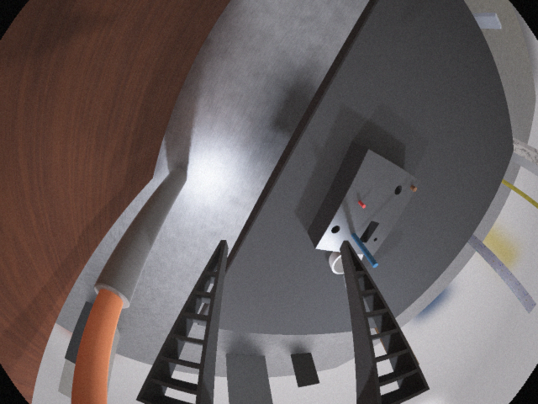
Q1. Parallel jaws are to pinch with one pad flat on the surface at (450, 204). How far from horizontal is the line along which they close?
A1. 90 degrees

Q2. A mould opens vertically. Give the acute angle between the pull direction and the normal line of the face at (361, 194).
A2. 0 degrees

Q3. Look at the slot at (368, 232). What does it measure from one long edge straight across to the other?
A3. 2cm

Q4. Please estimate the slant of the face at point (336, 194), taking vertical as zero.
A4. 0 degrees

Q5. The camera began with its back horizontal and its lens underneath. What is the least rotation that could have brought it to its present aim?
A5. 30 degrees

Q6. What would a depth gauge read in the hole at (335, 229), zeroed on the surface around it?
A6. 1cm

